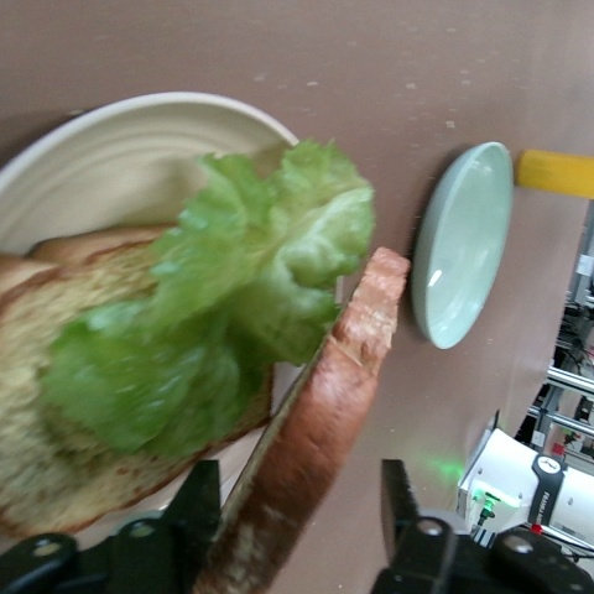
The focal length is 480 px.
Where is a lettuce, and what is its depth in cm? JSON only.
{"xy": [160, 371], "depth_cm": 16.9}
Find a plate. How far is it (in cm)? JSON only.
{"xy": [463, 234], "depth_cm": 50.1}
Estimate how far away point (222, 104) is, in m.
0.18
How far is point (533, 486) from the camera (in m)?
0.85
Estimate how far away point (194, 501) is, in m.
0.13
